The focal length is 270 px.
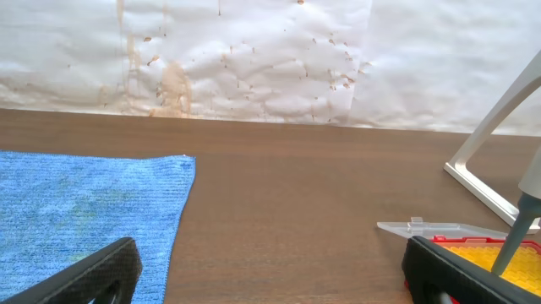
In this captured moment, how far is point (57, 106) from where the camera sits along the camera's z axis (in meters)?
0.570

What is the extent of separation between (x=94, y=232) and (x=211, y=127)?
0.318m

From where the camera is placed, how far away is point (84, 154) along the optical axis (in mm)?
442

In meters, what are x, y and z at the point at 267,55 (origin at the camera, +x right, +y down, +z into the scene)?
(0.007, -0.201, 0.562)

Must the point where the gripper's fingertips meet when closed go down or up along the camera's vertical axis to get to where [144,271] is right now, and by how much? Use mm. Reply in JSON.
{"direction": "down", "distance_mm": 81}

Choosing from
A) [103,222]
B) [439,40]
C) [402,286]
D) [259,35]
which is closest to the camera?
[402,286]

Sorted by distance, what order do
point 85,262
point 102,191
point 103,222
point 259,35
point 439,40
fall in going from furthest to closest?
point 439,40, point 259,35, point 102,191, point 103,222, point 85,262

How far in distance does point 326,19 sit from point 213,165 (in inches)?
14.30

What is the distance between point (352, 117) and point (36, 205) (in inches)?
23.33

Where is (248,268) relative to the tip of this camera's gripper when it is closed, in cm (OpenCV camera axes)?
(-1.6, 8.6, 19.0)

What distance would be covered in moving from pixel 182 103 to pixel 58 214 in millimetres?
332

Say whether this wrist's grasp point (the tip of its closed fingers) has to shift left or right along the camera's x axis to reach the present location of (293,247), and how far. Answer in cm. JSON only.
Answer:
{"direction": "right", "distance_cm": 3.4}

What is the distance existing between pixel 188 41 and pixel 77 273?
1.763ft

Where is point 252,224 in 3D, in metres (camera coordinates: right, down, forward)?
(-0.015, 0.089, 0.344)

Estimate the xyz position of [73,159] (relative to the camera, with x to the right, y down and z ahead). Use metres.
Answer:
(-0.296, 0.010, 0.421)

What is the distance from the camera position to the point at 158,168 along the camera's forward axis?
1.376 feet

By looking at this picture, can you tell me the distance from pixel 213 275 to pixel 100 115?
1.546 ft

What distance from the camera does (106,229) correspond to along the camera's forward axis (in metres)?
0.308

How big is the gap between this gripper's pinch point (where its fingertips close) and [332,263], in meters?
0.235

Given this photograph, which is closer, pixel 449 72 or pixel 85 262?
pixel 85 262

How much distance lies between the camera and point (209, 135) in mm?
544

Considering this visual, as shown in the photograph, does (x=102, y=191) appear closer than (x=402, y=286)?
No

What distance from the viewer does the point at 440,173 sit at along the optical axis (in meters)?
0.498

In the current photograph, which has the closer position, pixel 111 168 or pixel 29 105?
pixel 111 168

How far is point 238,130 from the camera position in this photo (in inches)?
22.67

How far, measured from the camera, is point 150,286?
255mm

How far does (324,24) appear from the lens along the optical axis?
54.5 centimetres
